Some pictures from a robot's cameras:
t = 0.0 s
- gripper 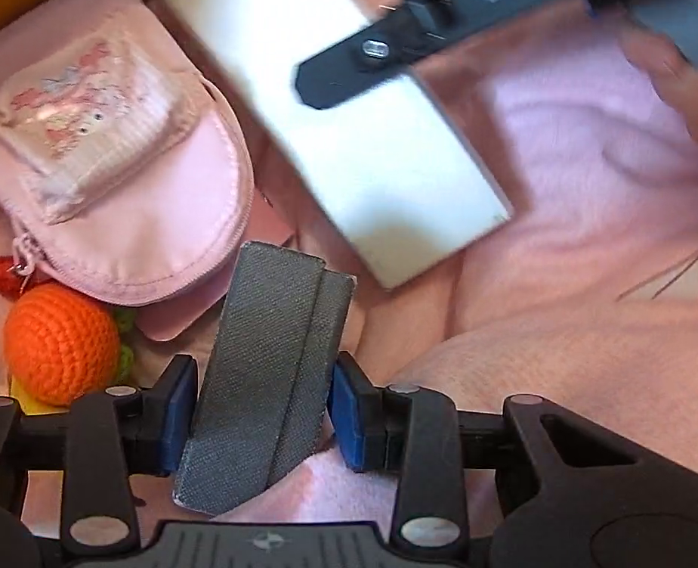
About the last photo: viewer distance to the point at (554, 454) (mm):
80
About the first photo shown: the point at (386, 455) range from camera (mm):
106
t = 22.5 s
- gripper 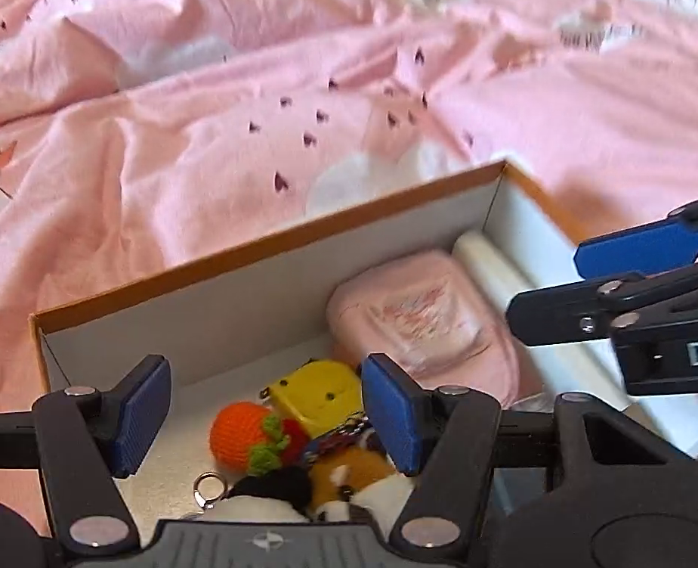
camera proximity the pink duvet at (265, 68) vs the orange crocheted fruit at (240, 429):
orange crocheted fruit
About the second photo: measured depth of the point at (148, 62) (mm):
561
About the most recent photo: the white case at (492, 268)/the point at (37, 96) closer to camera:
white case at (492, 268)
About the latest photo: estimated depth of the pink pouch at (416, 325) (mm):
329
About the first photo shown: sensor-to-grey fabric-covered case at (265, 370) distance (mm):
141
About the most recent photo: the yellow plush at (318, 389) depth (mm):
337
